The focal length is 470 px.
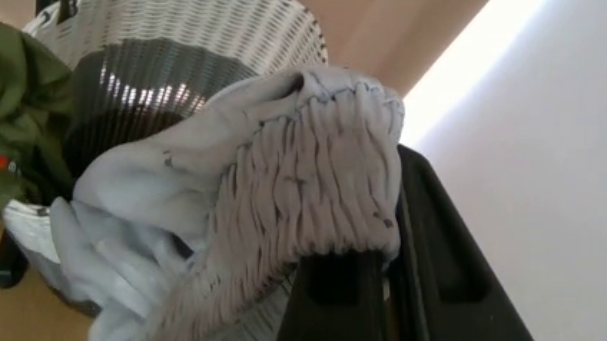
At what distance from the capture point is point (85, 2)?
555mm

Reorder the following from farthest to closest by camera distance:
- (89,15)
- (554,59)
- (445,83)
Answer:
1. (445,83)
2. (554,59)
3. (89,15)

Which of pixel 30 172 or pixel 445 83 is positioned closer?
pixel 30 172

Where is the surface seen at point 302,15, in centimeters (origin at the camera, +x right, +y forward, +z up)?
(0.2, 73.9, 24.4)

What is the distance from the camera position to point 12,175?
404 mm

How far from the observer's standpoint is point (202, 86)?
82.6 centimetres

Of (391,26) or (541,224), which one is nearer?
(541,224)

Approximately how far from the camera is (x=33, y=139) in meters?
0.423

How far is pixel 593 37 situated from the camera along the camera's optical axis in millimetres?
710

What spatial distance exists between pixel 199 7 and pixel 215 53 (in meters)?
0.086

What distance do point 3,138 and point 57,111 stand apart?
0.067 m

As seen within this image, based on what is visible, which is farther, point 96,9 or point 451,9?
point 451,9

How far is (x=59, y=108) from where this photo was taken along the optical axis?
46.3 centimetres

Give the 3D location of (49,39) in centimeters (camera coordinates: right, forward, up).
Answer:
(-26.9, 52.4, 14.0)

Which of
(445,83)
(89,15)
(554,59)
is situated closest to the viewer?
(89,15)

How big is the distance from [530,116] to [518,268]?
0.870 feet

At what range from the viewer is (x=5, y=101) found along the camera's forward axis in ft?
1.300

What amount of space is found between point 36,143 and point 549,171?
2.348 feet

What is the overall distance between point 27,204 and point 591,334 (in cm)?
73.2

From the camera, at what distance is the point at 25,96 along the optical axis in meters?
0.423

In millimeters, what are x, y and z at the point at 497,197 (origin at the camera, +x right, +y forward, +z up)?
(355, 816, -49)

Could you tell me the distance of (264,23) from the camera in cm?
77.7

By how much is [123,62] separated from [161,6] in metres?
0.104
